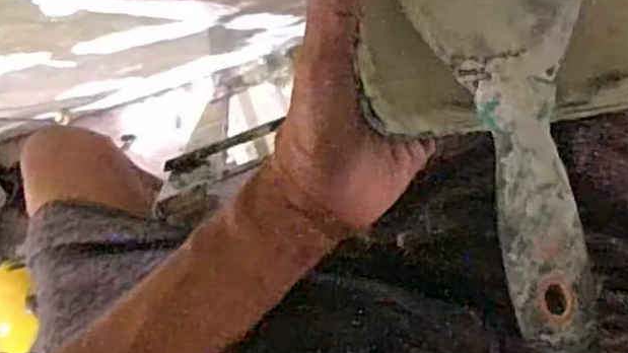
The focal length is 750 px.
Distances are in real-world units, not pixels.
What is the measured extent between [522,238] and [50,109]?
196.5 centimetres

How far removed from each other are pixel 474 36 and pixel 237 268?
14.4 centimetres

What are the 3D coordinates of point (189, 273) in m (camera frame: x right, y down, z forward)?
(-0.052, 0.041, 0.328)

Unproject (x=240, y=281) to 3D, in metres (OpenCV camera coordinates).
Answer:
(-0.031, 0.046, 0.340)

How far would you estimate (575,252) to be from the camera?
0.890 feet

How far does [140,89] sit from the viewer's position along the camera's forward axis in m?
2.32

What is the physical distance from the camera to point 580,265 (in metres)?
0.27

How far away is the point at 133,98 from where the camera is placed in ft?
7.56

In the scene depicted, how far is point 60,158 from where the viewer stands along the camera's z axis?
702mm

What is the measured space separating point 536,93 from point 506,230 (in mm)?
58

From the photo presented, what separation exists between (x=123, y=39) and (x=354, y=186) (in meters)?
1.05

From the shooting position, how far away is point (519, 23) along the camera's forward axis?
12.12 inches

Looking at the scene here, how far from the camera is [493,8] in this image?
312 mm

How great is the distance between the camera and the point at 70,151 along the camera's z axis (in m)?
0.70

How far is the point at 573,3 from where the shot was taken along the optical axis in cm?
30.4

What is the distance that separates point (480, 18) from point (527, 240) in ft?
0.33

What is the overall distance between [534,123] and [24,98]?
5.258 feet

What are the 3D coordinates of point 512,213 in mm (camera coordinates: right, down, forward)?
(76, 14, 280)
